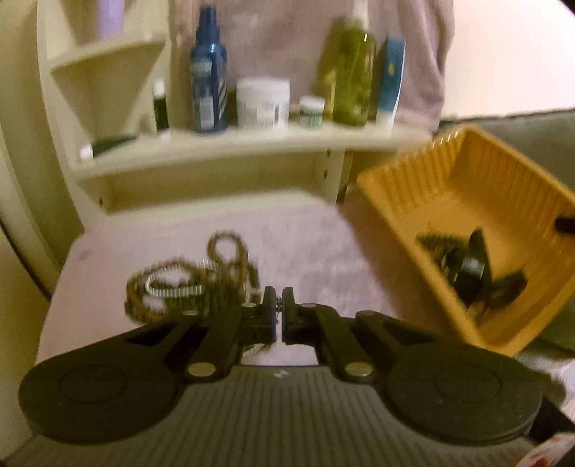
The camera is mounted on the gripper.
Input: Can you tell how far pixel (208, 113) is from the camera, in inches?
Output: 10.8
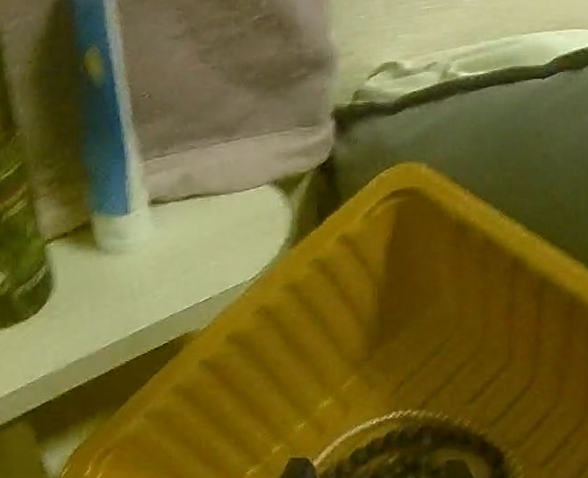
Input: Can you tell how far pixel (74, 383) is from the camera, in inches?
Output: 10.4
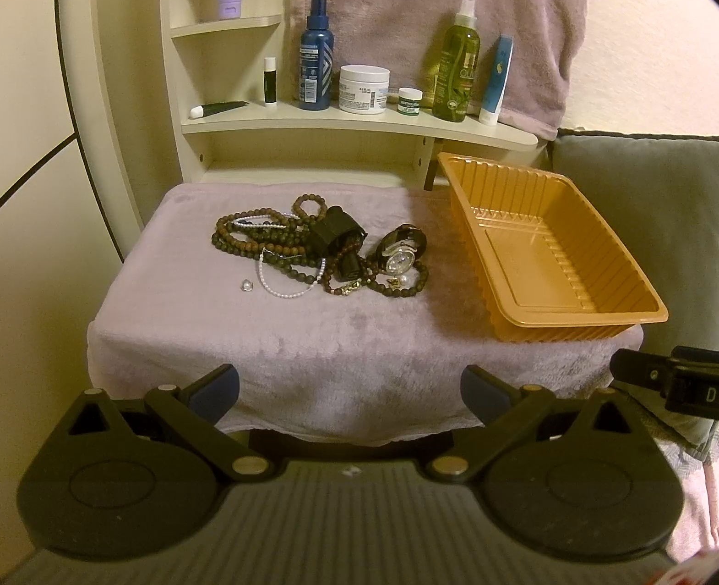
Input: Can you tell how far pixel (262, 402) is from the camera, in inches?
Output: 11.6
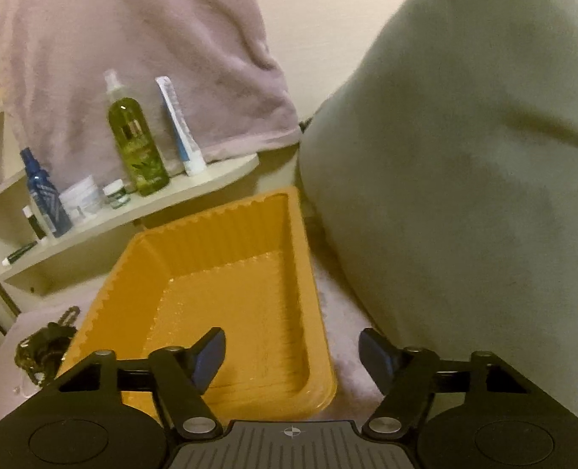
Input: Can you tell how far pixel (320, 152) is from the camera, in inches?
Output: 11.4
